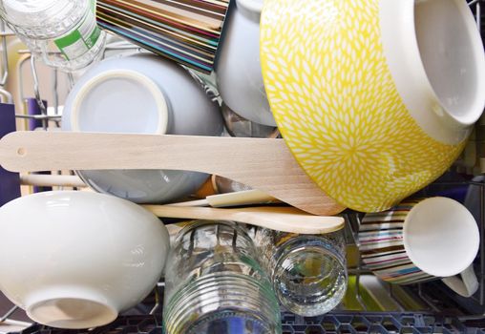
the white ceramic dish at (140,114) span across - 0.145 metres
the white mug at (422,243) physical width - 0.080 metres
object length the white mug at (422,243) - 0.114 metres
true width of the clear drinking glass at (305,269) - 0.088 metres
